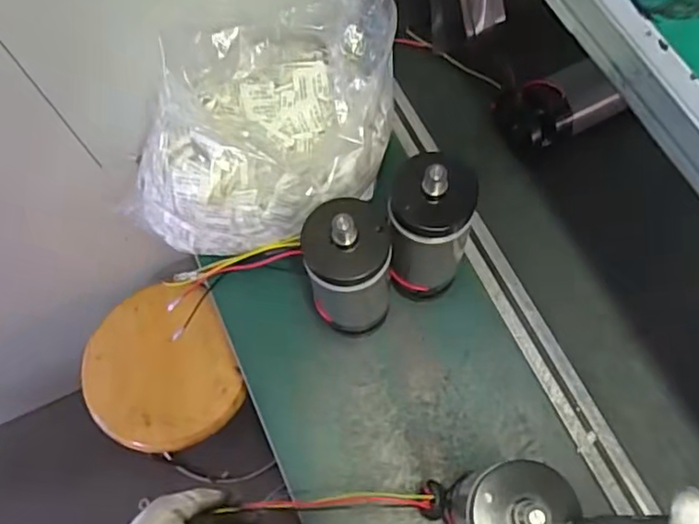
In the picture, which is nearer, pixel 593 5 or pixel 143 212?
pixel 593 5

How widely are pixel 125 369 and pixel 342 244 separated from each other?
2.191 feet

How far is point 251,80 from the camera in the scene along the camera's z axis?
2.508 feet

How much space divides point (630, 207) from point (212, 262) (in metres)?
0.52

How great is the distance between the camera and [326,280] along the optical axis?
551 mm

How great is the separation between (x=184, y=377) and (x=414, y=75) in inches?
23.39

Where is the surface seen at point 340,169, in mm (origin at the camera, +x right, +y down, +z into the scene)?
(-10, -102, 673)

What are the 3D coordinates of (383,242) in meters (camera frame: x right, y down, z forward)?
(0.030, -0.018, 0.543)

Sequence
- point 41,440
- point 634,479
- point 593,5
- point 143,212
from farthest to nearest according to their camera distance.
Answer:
point 41,440 → point 143,212 → point 634,479 → point 593,5

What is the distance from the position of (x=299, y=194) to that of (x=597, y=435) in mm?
416

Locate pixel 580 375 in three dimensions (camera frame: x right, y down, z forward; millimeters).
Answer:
(264, 130, 702)

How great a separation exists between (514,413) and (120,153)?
0.61 meters

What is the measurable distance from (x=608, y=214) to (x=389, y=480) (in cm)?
42.7

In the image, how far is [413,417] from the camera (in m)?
0.69

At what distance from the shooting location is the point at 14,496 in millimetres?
1565

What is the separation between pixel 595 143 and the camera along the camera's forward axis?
77.6cm

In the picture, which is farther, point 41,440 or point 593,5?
point 41,440

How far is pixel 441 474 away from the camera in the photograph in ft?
2.18

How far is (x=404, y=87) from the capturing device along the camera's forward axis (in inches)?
34.74

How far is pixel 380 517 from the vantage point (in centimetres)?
65.6

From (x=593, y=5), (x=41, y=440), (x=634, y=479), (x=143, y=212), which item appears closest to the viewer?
(x=593, y=5)

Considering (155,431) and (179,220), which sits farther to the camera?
(155,431)

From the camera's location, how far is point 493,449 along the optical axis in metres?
0.67
